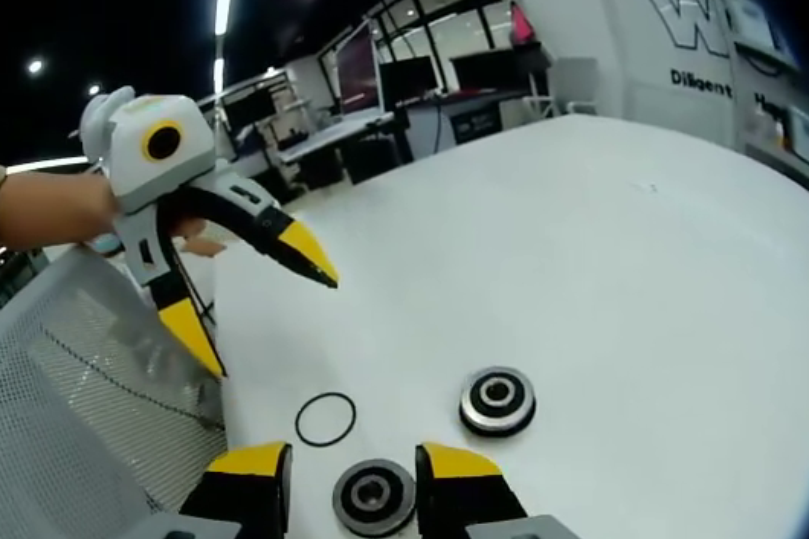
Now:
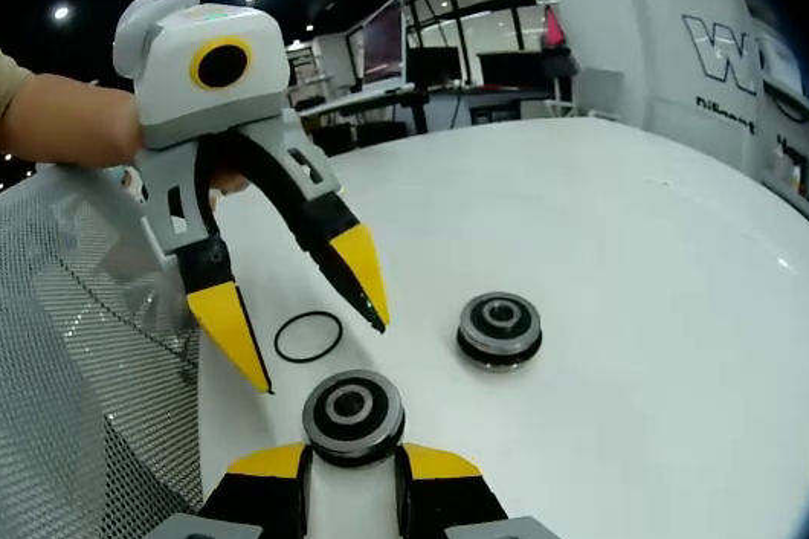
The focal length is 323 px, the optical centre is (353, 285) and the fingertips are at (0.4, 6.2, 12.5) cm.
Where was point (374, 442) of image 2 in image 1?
[394, 524]
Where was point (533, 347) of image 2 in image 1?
[528, 416]
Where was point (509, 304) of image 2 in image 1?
[504, 381]
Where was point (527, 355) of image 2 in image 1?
[523, 424]
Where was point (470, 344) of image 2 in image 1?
[472, 423]
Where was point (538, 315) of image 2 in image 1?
[530, 384]
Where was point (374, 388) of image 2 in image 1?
[390, 476]
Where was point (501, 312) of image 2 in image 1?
[497, 390]
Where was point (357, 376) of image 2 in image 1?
[375, 465]
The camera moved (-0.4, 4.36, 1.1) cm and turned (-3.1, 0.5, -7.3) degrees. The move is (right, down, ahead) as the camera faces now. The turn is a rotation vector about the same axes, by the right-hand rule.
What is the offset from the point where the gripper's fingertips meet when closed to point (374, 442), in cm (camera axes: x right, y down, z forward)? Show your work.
In image 1: (394, 524)
Lens distortion: too large to triangulate
Estimated depth ≈ 11.0 cm
Right of the camera ≈ 0.8 cm
Down from the camera ≈ 5.9 cm
From the fingertips = (right, down, depth) − fingertips = (0.8, 5.9, 11.0) − (0.4, 6.2, 12.5) = (0.4, -0.3, -1.5) cm
Would closing now pinch that exact spot? yes
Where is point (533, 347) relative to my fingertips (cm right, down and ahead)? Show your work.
In image 1: (528, 416)
Lens distortion: too large to triangulate
Estimated depth ≈ 13.5 cm
Right of the camera ≈ 8.6 cm
Down from the camera ≈ 3.0 cm
From the fingertips = (right, down, depth) − fingertips = (8.6, 3.0, 13.5) − (0.4, 6.2, 12.5) = (8.2, -3.2, 1.0) cm
Would closing now pinch that exact spot? no
